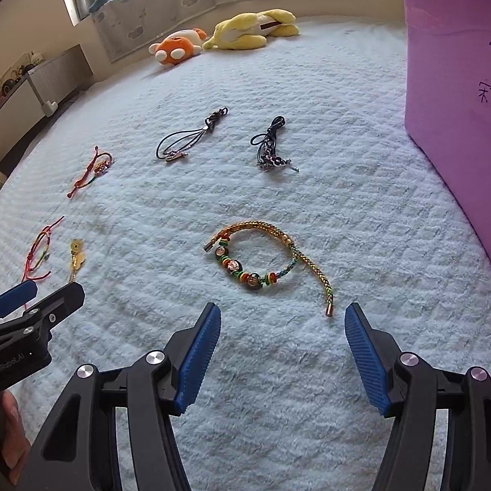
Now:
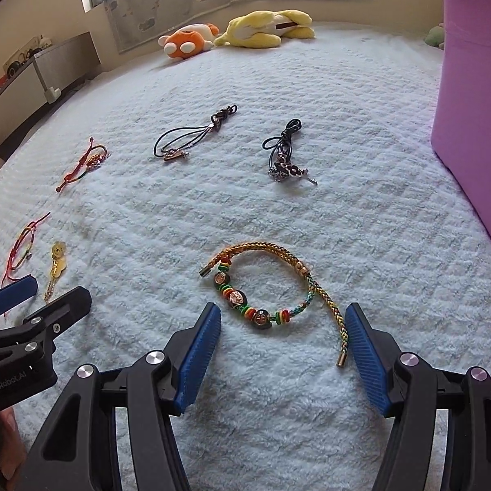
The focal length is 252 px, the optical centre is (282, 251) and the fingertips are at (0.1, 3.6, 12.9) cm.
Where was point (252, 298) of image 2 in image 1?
[247, 266]
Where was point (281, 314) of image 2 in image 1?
[269, 276]
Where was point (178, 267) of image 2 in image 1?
[185, 247]
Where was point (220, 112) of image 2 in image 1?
[213, 115]
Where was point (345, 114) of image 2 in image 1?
[324, 108]
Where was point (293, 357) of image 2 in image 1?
[280, 310]
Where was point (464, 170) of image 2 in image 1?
[433, 147]
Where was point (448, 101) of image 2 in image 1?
[414, 87]
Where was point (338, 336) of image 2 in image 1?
[319, 291]
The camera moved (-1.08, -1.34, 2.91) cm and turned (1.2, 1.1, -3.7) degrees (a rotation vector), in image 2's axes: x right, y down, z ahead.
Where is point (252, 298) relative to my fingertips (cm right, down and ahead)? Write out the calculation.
Match in image 1: (247, 266)
Lens distortion: small
Corrected for the turn = (247, 266) rotated by (-1.2, -1.1, 3.7) degrees = (241, 269)
Shift in y = 269 - 298 = -29 px
Pixels from centre = 269 - 251 = 18 px
Depth = (focal length × move down - pixels from centre × move ahead) / shift = (252 × (-1.34) - 18 × 2.91) / (-29) = (-337.68 - 52.38) / (-29) = -390.06 / (-29) = 13.5 cm
Right of the camera = (x - centre x) × depth / focal length = (252 - 282) × 13.5 / 252 = -1.6 cm
Down from the camera = (y - centre y) × depth / focal length = (298 - 251) × 13.5 / 252 = 2.5 cm
Offset = (right, down, depth) - fingertips = (-1.6, 2.5, 13.5) - (0.1, 3.6, 12.9) = (-1.7, -1.1, 0.6) cm
Between the fingers? maybe
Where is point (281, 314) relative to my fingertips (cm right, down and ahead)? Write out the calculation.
Match in image 1: (269, 276)
Lens distortion: small
Corrected for the turn = (269, 276) rotated by (-1.2, -1.1, 3.7) degrees = (262, 280)
Shift in y = 280 - 314 = -34 px
Pixels from centre = 280 - 251 = 29 px
Depth = (focal length × move down - pixels from centre × move ahead) / shift = (252 × (-1.34) - 29 × 2.91) / (-34) = (-337.68 - 84.39) / (-34) = -422.07 / (-34) = 12.4 cm
Right of the camera = (x - centre x) × depth / focal length = (281 - 282) × 12.4 / 252 = 0.0 cm
Down from the camera = (y - centre y) × depth / focal length = (314 - 251) × 12.4 / 252 = 3.1 cm
Offset = (right, down, depth) - fingertips = (0.0, 3.1, 12.4) - (0.1, 3.6, 12.9) = (-0.1, -0.5, -0.5) cm
Between the fingers? yes
